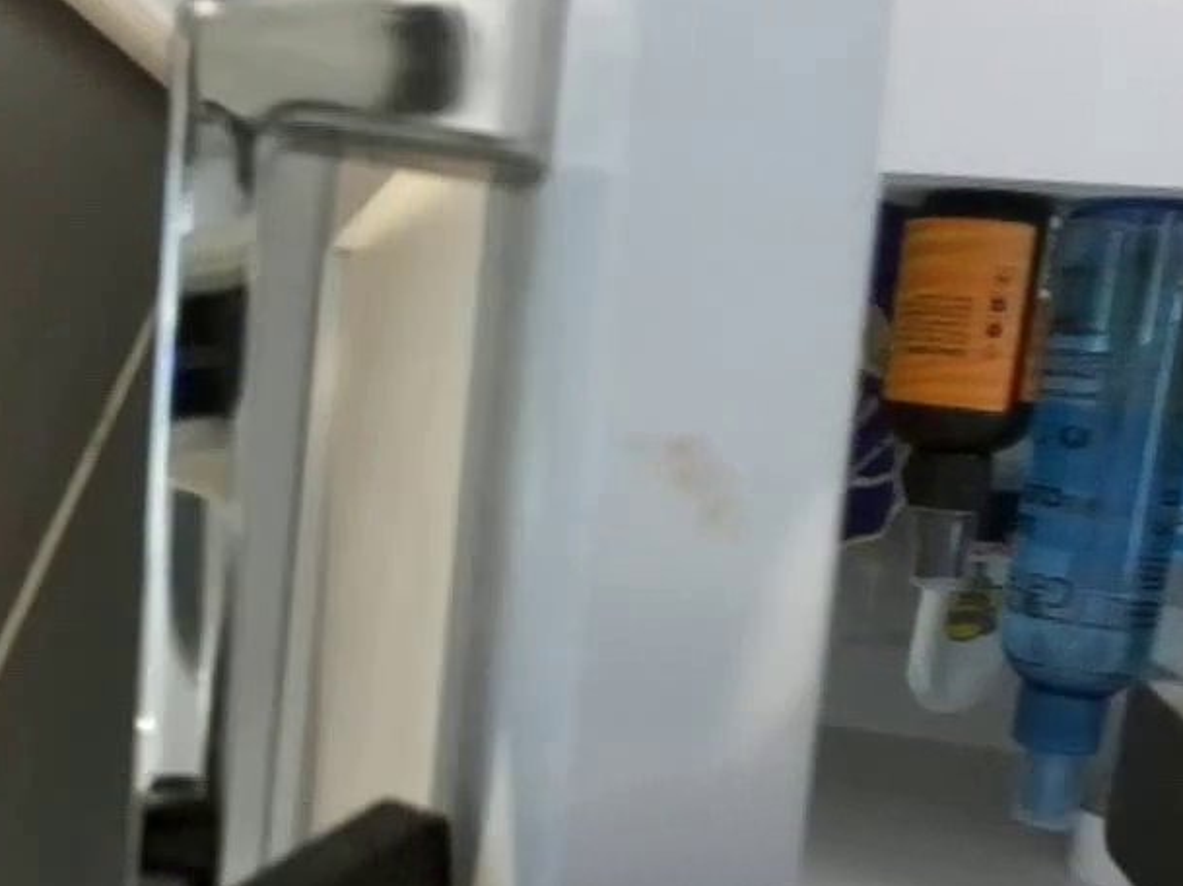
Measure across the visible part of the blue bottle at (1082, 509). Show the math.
True size ≈ 4.8 cm
Edges: (1022, 499), (1176, 525)
Size in the image = √((1176 − 1022)² + (525 − 499)²) = 156 px
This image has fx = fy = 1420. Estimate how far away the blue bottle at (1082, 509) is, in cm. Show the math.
Depth = focal length × true size / size in the image = 1420 × 4.8 / 156 = 43.7 cm
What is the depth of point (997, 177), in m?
0.41
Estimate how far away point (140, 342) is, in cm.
43.5
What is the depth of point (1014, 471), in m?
0.47
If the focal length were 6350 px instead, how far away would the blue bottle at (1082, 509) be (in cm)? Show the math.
Depth = focal length × true size / size in the image = 6350 × 4.8 / 156 = 195.4 cm
